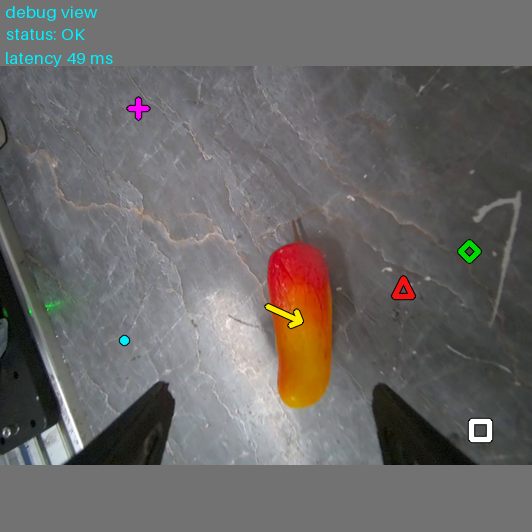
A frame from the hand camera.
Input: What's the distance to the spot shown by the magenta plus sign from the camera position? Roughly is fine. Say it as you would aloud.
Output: eighteen centimetres
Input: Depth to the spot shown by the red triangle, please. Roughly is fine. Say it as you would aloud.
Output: thirteen centimetres
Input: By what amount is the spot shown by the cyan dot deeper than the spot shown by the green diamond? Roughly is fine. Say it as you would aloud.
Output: seven centimetres
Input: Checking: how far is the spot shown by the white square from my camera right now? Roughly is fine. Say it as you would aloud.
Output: twelve centimetres
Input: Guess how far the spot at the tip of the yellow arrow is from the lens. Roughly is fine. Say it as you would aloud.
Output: twelve centimetres
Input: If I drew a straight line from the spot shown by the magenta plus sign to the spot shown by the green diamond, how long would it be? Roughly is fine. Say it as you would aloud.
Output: twenty-five centimetres
